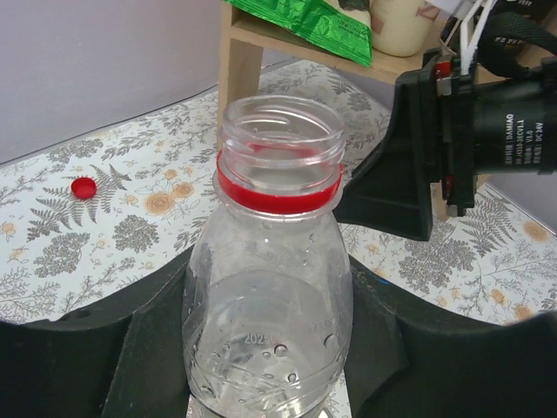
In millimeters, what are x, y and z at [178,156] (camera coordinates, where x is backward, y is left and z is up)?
(-559, 152, 91)

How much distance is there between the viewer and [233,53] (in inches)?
17.53

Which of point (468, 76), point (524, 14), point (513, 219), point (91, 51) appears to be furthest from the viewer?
point (513, 219)

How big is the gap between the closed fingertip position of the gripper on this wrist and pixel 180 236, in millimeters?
347

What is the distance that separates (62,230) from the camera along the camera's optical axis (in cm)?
45.1

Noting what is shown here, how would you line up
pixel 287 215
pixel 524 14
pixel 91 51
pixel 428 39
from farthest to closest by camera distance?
pixel 91 51, pixel 428 39, pixel 524 14, pixel 287 215

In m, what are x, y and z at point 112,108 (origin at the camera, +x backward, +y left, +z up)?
(-0.585, 0.274, 0.179)

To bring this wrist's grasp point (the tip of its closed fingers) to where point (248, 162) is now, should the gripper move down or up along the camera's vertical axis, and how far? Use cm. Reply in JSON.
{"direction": "up", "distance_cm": 2.8}

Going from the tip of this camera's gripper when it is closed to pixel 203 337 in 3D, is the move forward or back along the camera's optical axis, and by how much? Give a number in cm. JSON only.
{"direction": "back", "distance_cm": 5.8}

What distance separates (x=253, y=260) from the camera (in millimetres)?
83

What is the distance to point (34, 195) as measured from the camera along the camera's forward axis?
47.6 cm

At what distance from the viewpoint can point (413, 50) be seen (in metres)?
0.418

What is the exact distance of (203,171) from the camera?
546 mm

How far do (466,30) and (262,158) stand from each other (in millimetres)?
176

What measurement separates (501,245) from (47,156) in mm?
734

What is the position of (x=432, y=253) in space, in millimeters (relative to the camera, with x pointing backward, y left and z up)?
(-519, -245, -64)

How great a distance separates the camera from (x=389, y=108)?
73.7 centimetres

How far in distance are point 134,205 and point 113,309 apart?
0.443 m

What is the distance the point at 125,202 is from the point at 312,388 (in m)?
0.458

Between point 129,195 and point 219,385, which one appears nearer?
point 219,385

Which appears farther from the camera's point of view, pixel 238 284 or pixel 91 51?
pixel 91 51

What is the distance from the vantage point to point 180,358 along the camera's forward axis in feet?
0.344

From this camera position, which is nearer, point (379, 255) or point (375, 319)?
point (375, 319)

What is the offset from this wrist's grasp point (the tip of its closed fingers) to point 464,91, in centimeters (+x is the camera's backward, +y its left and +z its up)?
(-2.7, -10.2, 8.1)

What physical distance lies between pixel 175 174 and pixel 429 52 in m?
0.398

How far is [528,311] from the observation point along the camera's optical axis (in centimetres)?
48.5

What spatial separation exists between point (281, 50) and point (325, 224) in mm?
379
